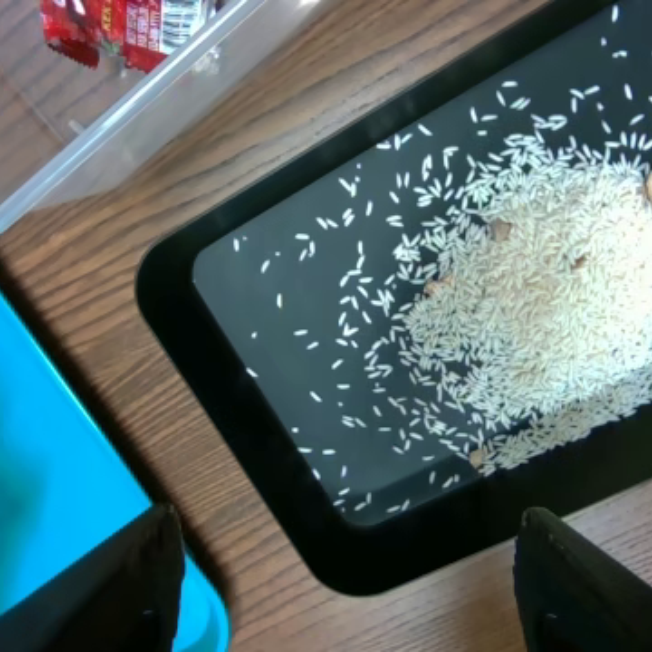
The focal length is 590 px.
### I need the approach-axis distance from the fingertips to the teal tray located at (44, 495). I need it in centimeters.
About 18.2 cm, forward only.

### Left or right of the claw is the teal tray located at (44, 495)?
Should be left.

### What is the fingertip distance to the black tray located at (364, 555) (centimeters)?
About 21.6 cm.

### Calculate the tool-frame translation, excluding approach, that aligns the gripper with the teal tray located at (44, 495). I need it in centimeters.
It's 16.8 cm left and 15.0 cm down.

